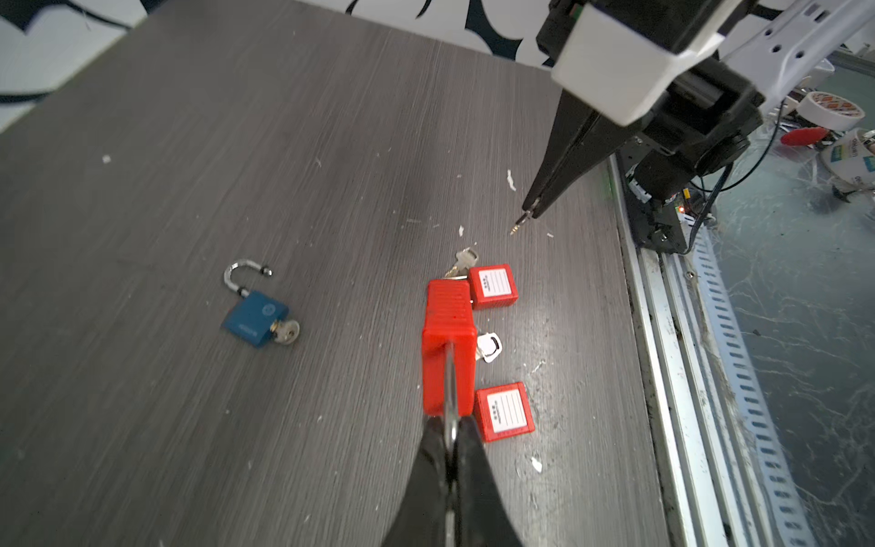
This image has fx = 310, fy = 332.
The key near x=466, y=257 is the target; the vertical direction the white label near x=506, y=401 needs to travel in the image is up.
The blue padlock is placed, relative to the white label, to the left in this shot.
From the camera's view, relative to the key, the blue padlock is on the left.
